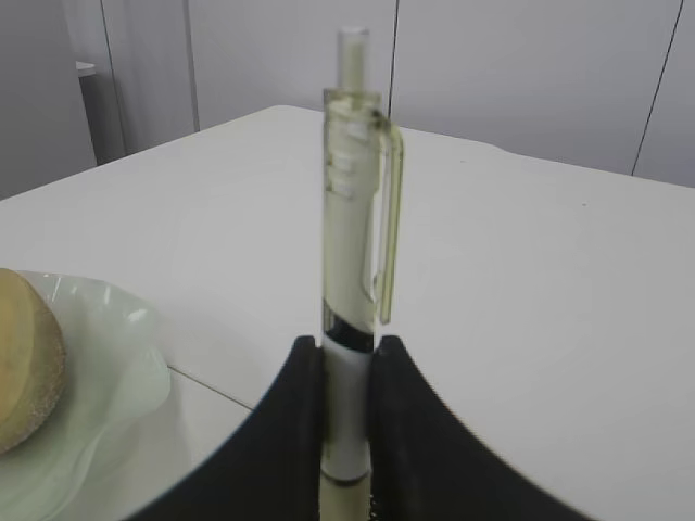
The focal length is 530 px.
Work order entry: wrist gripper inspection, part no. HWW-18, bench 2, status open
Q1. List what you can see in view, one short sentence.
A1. There's a pen held in a dark gripper, a pale dish with a rounded tan object in it, a white table, and grey panels behind.

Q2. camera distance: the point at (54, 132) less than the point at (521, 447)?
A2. no

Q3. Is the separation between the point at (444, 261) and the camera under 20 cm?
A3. no

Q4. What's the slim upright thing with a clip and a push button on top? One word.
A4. pen

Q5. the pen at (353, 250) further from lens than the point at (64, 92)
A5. no

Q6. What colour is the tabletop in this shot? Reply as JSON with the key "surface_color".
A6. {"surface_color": "white"}

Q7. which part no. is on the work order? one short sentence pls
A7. The part number on the work order is HWW-18.

